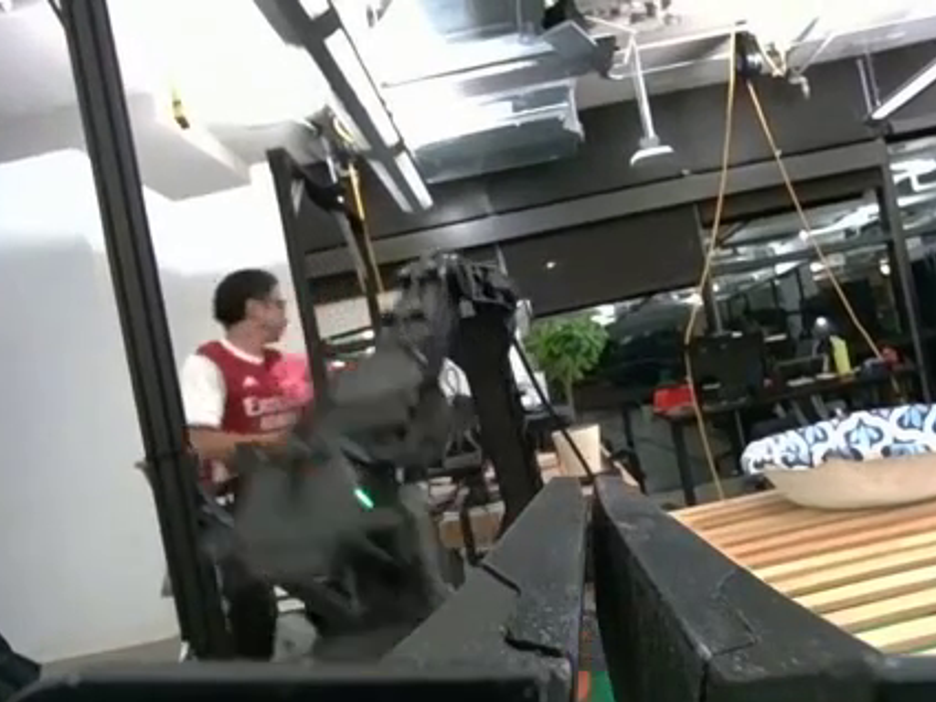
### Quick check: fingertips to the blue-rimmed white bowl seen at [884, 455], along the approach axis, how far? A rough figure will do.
29 cm

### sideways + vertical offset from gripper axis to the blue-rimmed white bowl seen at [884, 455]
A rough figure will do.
right 20 cm, then down 13 cm

